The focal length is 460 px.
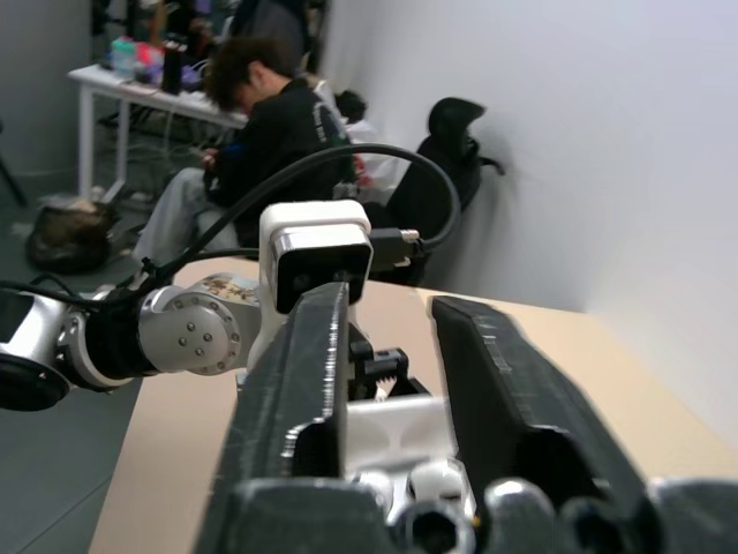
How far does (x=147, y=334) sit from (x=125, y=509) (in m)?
0.15

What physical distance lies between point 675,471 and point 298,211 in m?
0.59

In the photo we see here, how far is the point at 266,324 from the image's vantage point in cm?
22.8

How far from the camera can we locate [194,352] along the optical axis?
27.8 centimetres

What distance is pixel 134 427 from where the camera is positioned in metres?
0.39

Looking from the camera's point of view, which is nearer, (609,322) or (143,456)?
(143,456)

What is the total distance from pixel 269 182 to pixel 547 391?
22.8 centimetres

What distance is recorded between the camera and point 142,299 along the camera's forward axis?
28.4 cm

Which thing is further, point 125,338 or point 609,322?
point 609,322

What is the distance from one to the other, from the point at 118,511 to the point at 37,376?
118mm

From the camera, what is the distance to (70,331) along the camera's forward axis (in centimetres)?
30.1

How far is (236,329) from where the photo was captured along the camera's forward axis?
27.0cm

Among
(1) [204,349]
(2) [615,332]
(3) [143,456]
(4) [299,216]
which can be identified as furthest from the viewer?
(2) [615,332]

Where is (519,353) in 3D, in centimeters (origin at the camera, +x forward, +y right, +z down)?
(7.1, 2.4, 1.2)

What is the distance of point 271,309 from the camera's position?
21.5 cm

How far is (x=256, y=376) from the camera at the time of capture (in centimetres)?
6.5

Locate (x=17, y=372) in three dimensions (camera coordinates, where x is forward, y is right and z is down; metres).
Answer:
(0.280, -0.216, 0.060)

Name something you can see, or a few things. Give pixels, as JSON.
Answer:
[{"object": "seated person", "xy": [248, 140]}]
